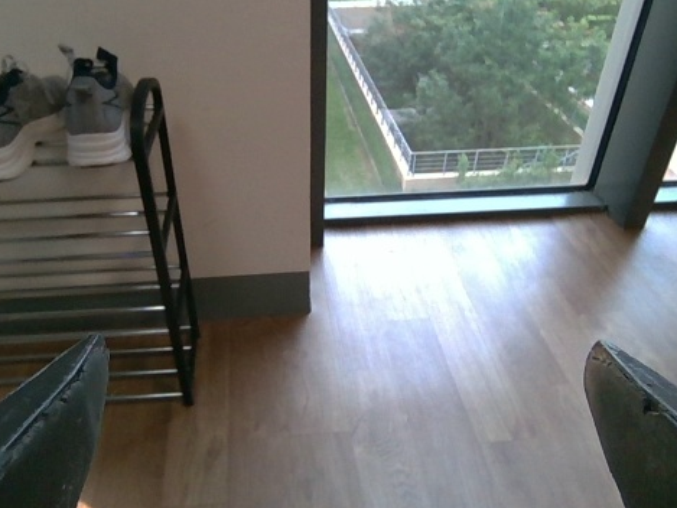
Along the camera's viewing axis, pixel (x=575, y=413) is 3.6ft out.
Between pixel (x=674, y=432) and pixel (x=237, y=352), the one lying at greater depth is pixel (x=237, y=352).
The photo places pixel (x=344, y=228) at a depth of 4.9ft.
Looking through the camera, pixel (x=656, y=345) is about 4.1ft away.
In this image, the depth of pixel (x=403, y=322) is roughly 4.0ft.
